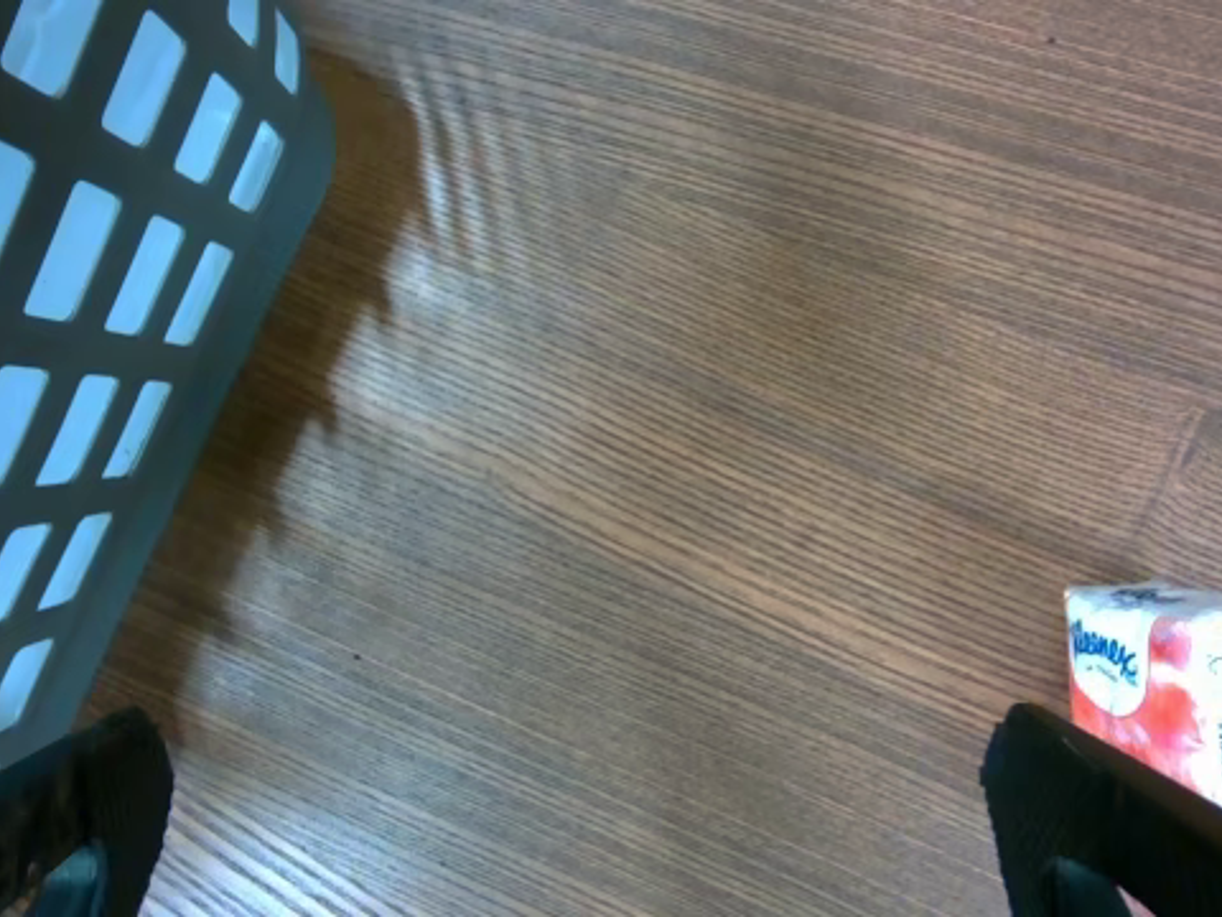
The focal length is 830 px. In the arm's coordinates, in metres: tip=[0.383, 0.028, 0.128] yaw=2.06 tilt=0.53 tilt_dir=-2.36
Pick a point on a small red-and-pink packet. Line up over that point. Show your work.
Small red-and-pink packet: at (1200, 666)
Where the gripper would land: (659, 605)
Gap right in the picture ≈ 0.111 m
Gap up in the picture ≈ -0.002 m
Picture right, in the arm's axes = (cos(yaw), sin(yaw)) = (cos(2.06), sin(2.06)) = (-0.470, 0.883)
Picture up, in the arm's axes = (-sin(yaw), cos(yaw)) = (-0.883, -0.470)
Move = gap right × picture right + gap up × picture up = 0.111 × (-0.470, 0.883) + (-0.002) × (-0.883, -0.470) = (-0.050, 0.099) m
Goal = tip + move = (0.383, 0.028) + (-0.050, 0.099) = (0.333, 0.127) m
Distance to move = √((-0.050)² + 0.099²) = 0.111 m
Lined up to begin with (within 0.02 m)? 0.111 ≥ 0.02, so no
